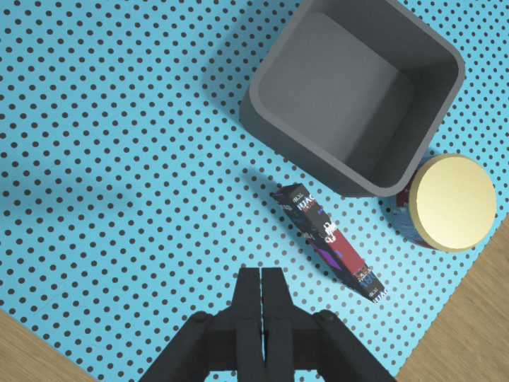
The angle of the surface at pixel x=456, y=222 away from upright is 90°.
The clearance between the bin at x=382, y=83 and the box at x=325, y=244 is 2 cm.
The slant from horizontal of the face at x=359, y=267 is 0°.
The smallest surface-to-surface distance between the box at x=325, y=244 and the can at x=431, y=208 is 6 cm.
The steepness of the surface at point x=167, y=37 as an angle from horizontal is 0°.
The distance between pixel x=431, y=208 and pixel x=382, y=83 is 12 cm.
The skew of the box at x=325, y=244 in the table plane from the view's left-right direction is 50°.
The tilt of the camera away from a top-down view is 11°.
